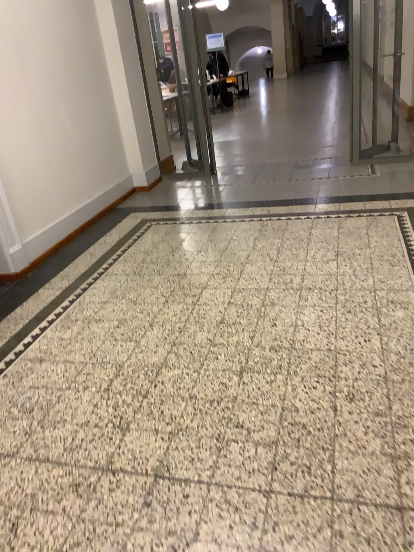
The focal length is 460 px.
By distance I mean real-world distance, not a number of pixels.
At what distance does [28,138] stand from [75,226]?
36.2 inches

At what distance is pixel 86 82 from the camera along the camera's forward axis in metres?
4.46

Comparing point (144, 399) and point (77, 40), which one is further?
point (77, 40)

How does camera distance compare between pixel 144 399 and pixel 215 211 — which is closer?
pixel 144 399

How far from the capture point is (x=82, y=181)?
435 cm

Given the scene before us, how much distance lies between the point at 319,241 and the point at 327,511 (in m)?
2.20

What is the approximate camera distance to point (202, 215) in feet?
13.9

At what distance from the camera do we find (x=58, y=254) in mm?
3785

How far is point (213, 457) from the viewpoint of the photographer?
1660 millimetres

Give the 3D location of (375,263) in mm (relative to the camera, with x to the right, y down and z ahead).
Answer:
(1070, -44, 2900)

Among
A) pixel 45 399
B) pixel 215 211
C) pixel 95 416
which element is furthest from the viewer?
pixel 215 211

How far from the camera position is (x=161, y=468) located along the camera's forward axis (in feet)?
5.40

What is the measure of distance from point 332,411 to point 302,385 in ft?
0.62

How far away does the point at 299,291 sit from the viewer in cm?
269

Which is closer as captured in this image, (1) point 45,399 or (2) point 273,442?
(2) point 273,442

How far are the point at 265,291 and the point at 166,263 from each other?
88cm

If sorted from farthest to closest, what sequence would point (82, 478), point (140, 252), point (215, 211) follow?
point (215, 211) → point (140, 252) → point (82, 478)

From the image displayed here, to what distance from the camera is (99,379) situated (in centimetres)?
217

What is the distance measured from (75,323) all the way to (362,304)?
1.63 metres

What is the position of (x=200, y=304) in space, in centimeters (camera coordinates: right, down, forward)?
(-3, 20, 271)

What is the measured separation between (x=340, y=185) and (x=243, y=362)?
283cm

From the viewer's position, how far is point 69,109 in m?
4.15

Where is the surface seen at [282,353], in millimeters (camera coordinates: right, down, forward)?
(362, 396, 2172)
